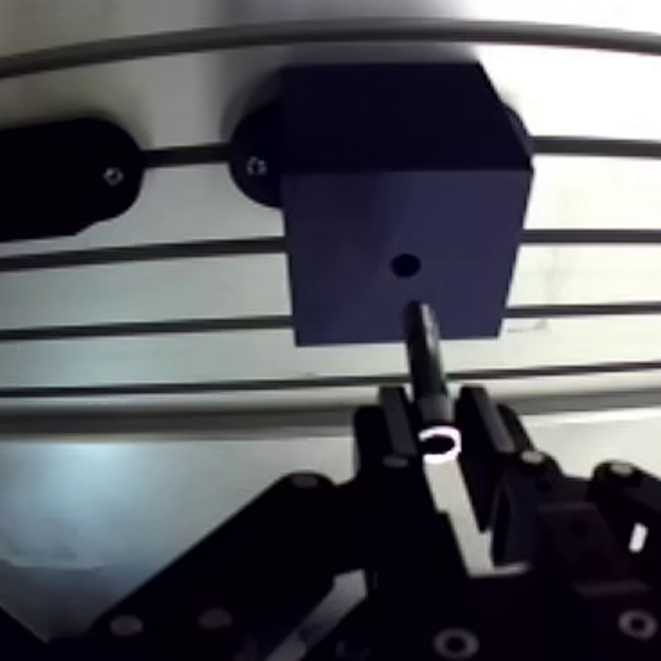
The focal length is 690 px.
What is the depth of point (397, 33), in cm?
23.0
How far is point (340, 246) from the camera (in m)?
0.21
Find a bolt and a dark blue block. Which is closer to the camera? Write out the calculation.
Bolt: at (124, 624), depth ≈ 9.2 cm
Dark blue block: at (405, 144), depth ≈ 19.8 cm
Comparison: 9.2 < 19.8
Closer: bolt
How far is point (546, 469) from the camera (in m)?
0.13
